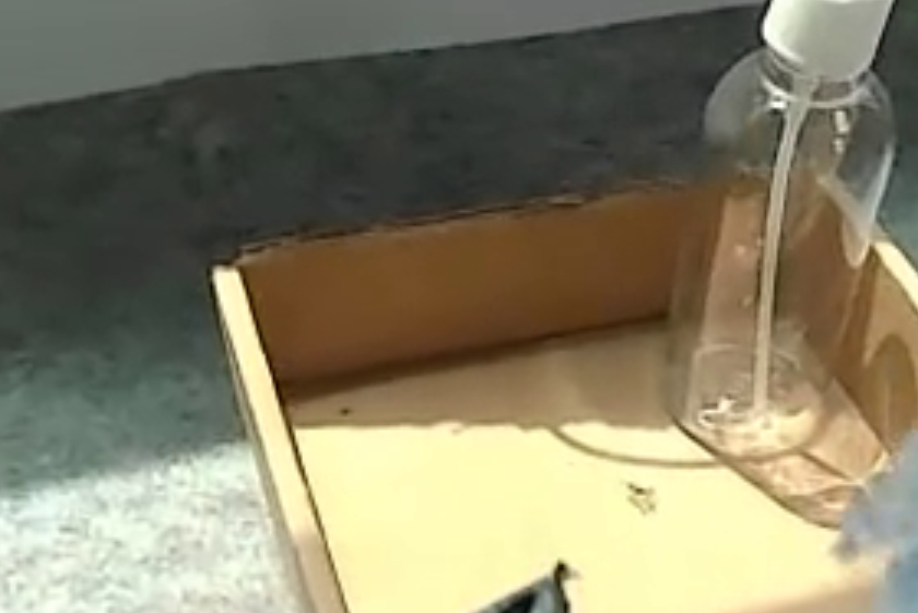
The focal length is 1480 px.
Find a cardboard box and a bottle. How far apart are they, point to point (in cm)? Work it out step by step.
Cardboard box: at (447, 381), depth ≈ 36.2 cm
Bottle: at (801, 113), depth ≈ 29.8 cm
Offset in the image plane ≈ 9.5 cm
Depth offset = 36.2 - 29.8 = 6.4 cm
Straight-line distance = √(offset in the image plane² + depth offset²) = √(9.5² + 6.4²) = 11.5 cm
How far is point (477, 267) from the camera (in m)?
0.354
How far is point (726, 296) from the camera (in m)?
0.331
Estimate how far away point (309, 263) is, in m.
0.335
